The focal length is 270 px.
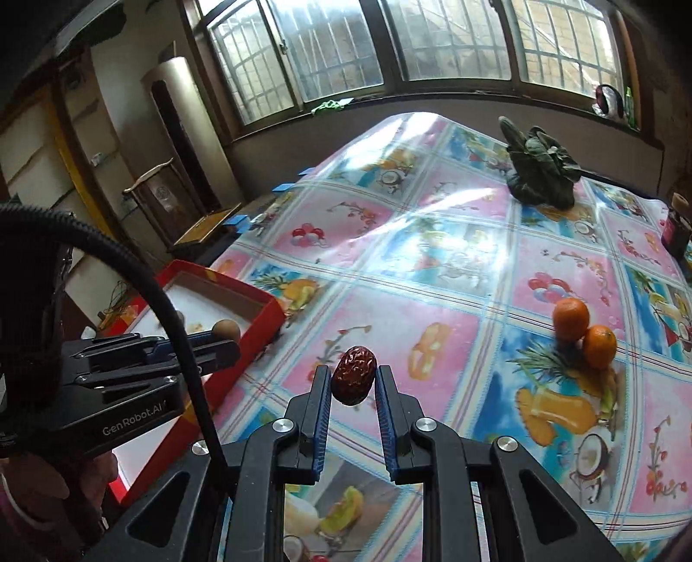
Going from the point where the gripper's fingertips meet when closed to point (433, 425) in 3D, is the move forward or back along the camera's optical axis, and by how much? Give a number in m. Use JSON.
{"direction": "back", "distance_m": 0.052}

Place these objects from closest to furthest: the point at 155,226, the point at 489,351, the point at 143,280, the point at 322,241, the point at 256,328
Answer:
the point at 143,280, the point at 489,351, the point at 256,328, the point at 322,241, the point at 155,226

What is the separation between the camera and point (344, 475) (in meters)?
0.149

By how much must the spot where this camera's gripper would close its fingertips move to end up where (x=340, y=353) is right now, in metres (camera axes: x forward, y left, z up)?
(0.090, 0.008, -0.001)

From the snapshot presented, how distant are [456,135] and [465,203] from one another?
0.207 m

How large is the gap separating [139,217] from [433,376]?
80.28 inches

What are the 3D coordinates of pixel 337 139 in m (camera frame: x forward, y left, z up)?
(1.274, 0.056, 0.933)

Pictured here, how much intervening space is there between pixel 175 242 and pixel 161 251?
0.220 metres

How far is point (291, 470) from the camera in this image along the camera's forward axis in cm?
6.5

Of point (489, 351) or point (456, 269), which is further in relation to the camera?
point (456, 269)

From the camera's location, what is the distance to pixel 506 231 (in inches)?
10.67

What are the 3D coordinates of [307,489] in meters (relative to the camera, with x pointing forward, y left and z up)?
(0.147, 0.027, -0.121)

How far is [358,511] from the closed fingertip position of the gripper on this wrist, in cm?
8.9

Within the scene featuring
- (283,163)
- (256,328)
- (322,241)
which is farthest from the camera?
(283,163)

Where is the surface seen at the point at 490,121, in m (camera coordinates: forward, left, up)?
(0.830, -0.622, 0.814)

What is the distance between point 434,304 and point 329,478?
0.540 feet

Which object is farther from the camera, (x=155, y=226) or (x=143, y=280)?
(x=155, y=226)

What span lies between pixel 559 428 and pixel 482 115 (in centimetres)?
124.4

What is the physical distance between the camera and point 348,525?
0.408ft

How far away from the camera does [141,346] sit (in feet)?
0.477

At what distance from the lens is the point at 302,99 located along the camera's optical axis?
1297mm

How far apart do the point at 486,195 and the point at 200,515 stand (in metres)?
0.441

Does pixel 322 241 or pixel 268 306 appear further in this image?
pixel 322 241

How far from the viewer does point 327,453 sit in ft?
0.534

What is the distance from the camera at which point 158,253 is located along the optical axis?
1.572 meters

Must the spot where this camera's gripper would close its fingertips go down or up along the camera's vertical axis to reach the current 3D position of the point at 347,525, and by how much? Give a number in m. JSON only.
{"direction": "down", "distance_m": 0.097}

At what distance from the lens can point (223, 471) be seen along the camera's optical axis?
0.199ft
